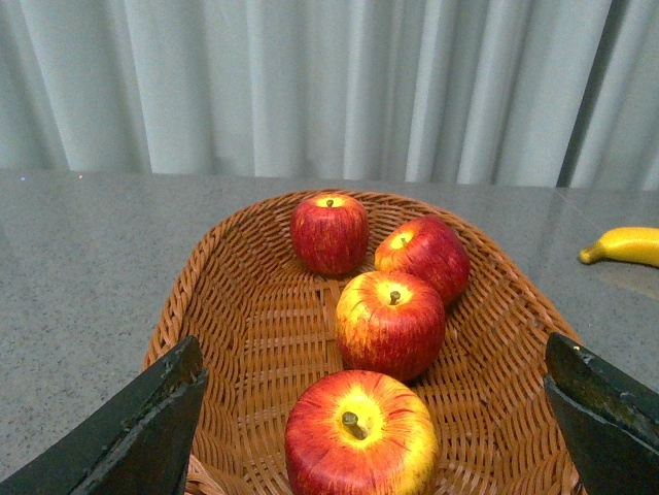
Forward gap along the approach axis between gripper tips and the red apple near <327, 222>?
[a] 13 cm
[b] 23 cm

b

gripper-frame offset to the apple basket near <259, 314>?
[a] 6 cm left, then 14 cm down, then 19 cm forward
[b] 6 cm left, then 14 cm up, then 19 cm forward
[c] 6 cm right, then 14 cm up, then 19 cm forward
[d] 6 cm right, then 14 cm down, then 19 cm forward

a

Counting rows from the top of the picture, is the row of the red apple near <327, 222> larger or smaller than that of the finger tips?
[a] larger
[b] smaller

b

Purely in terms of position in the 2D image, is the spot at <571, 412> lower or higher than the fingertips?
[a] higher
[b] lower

b

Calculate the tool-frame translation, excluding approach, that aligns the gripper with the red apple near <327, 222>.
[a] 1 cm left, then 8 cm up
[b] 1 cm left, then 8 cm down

b

